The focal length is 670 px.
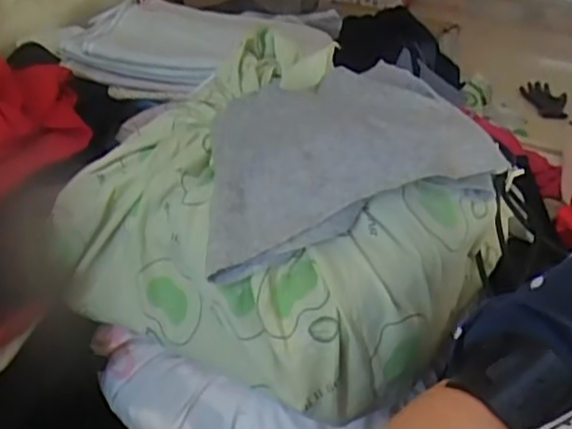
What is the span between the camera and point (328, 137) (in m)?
0.452

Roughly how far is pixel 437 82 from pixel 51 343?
39.95 inches

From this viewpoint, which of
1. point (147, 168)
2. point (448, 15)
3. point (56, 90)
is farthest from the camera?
point (448, 15)

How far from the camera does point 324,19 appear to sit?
1.509 metres

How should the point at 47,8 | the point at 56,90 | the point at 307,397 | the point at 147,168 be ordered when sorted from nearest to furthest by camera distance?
the point at 307,397 < the point at 147,168 < the point at 56,90 < the point at 47,8

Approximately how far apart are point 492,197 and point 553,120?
1.668 m

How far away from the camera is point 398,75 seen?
1.715 feet

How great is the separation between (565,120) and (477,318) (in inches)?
74.61

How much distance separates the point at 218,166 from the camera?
0.480m

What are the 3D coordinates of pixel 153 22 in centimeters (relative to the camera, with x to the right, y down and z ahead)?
(-19.1, -27.7, 96.7)

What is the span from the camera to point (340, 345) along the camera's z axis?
16.59 inches

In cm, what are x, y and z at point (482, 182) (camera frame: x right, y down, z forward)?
(13.5, -2.2, 46.5)

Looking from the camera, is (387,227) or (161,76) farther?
(161,76)

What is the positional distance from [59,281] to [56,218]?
0.189 feet

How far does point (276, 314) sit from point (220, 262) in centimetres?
5.0

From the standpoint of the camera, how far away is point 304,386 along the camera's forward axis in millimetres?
426

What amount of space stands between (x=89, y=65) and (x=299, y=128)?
0.540 meters

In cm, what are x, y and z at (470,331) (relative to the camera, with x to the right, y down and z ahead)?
(8.3, 5.3, 30.4)

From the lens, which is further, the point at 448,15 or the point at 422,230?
the point at 448,15

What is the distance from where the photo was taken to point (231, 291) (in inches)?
17.80

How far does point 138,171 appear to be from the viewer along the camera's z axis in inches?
21.45

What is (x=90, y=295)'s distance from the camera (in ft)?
1.880

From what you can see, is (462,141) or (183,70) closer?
(462,141)
